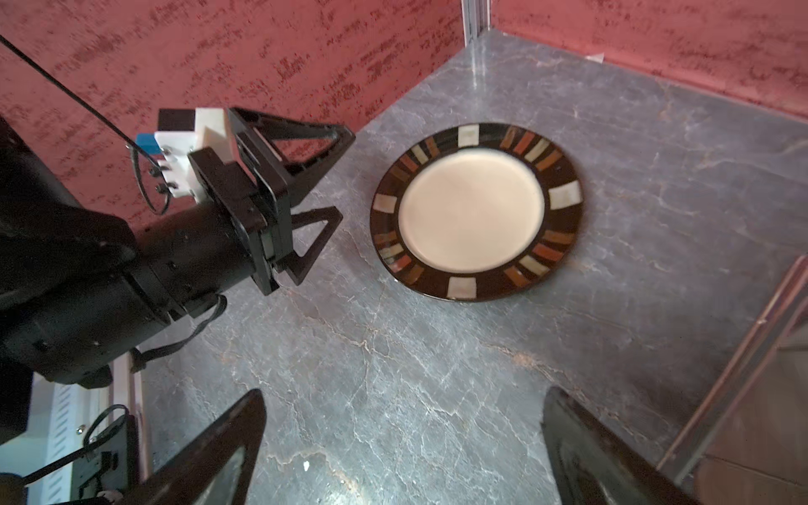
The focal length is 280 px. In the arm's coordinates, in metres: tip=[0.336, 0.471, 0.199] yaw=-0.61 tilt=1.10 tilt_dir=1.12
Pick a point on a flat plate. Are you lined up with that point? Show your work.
Flat plate: pixel (474, 209)
Where the gripper would land, going straight down: (460, 435)
Error right in the image ≈ 0.044 m
Error up in the image ≈ 0.197 m
Image right, in the arm's axes = (cos(yaw), sin(yaw)) = (cos(-0.61), sin(-0.61)) = (0.820, -0.573)
Image up, in the arm's axes = (-sin(yaw), cos(yaw)) = (0.573, 0.820)
Move = error right × image right + error up × image up = 0.044 × (0.820, -0.573) + 0.197 × (0.573, 0.820) = (0.149, 0.136) m
Target = tip + move = (0.336, 0.471) + (0.149, 0.136) = (0.485, 0.607) m
Length of the move = √(0.149² + 0.136²) = 0.202 m
Lined up (within 0.02 m)? 0.202 ≥ 0.02, so no
